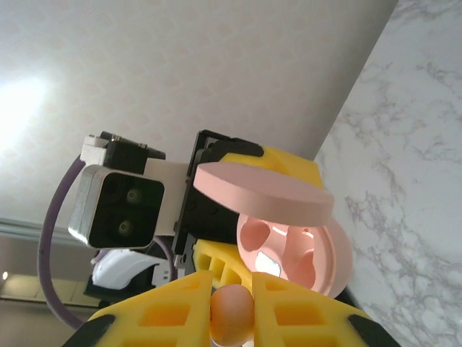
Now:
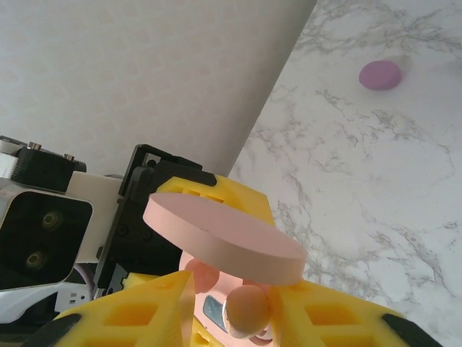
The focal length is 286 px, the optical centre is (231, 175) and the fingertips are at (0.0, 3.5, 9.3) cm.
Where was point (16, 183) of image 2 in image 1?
[106, 167]
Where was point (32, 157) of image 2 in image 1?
[116, 147]
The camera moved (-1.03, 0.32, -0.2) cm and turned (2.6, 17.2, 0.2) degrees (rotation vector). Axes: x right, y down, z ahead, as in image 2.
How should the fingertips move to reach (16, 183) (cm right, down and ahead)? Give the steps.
Same point in image 1: (106, 167)
Lens distortion: too large to triangulate
Depth by eye ≈ 11.8 cm
Right of the camera = (x - centre x) · depth / focal length = (16 - 231) · 11.8 / 286 = -8.9 cm
Down from the camera = (y - centre y) · depth / focal length = (183 - 175) · 11.8 / 286 = 0.3 cm
Offset = (right, down, depth) - fingertips = (-8.9, 0.3, 11.8) - (0.0, 3.5, 9.3) = (-8.9, -3.2, 2.5) cm
Between the fingers? no
